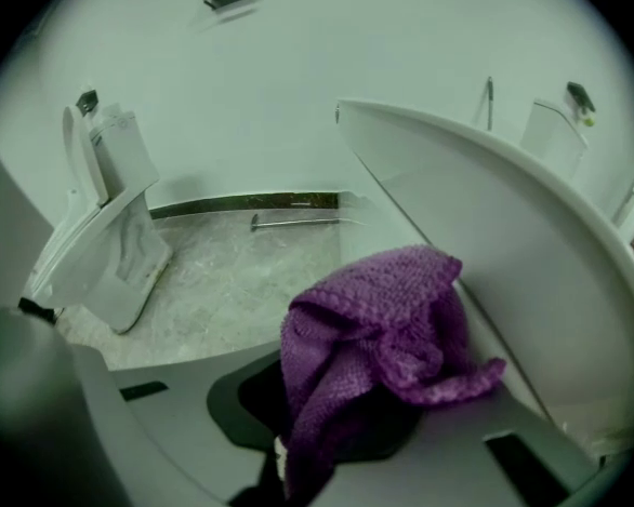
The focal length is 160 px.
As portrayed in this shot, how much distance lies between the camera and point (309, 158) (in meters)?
0.713

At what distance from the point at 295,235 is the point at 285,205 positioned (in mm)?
254

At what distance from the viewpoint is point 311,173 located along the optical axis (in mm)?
769

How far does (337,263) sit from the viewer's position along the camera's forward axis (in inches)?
25.13

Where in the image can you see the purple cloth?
[377,318]

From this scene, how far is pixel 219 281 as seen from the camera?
0.592 meters

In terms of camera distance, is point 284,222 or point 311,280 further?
point 284,222

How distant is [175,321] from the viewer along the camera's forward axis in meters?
0.470

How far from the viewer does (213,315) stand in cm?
49.5

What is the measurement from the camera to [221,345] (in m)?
0.425

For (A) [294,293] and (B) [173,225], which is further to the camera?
(B) [173,225]

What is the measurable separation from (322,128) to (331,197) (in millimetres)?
345

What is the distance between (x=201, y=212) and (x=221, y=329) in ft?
2.848

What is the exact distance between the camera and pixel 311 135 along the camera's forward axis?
0.634 meters

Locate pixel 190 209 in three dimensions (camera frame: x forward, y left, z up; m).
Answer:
(0.948, 0.861, 0.311)

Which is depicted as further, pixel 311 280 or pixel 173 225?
pixel 173 225

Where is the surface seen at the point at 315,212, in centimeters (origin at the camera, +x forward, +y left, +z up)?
(88.5, 0.9, 22.6)

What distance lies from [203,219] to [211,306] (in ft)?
2.160

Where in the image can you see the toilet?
(123, 253)
